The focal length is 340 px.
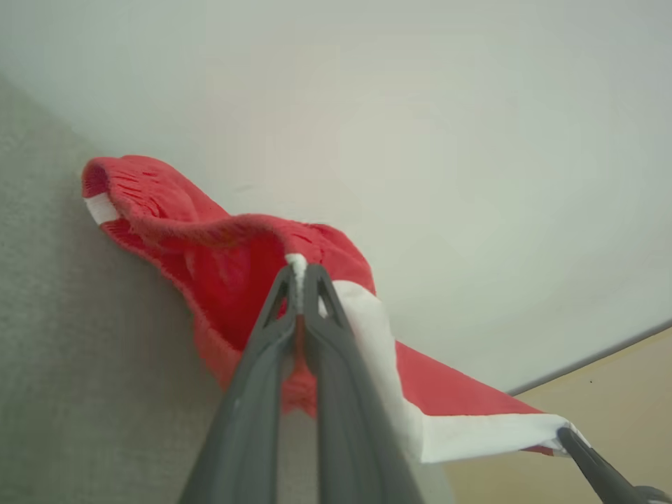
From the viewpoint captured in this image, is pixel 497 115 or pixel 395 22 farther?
pixel 497 115

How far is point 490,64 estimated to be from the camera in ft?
1.453

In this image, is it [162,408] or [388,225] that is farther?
[388,225]

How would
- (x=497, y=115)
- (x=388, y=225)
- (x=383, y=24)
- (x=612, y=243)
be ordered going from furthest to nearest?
(x=612, y=243), (x=388, y=225), (x=497, y=115), (x=383, y=24)

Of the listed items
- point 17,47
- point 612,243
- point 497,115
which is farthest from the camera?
point 612,243

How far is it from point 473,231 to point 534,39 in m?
0.258

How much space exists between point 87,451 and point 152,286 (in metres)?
0.112

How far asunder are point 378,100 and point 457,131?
12.2cm

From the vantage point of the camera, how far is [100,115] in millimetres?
342

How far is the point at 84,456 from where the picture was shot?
11.6cm

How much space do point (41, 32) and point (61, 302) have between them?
0.308 m

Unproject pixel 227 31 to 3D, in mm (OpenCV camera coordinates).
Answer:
(-109, -224, 340)

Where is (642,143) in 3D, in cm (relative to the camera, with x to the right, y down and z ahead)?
(44.5, -15.8, 53.5)

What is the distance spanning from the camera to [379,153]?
1.560 ft

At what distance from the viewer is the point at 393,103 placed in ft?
1.448

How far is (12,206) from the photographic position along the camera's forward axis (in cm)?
15.0

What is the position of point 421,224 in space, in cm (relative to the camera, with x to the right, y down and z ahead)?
(13.1, -4.2, 54.8)

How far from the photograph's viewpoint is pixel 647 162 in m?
0.556

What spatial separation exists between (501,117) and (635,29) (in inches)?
6.90

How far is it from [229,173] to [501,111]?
36.2 centimetres

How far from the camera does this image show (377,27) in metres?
0.384

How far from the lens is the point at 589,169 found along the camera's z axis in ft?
1.766

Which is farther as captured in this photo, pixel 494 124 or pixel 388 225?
pixel 388 225
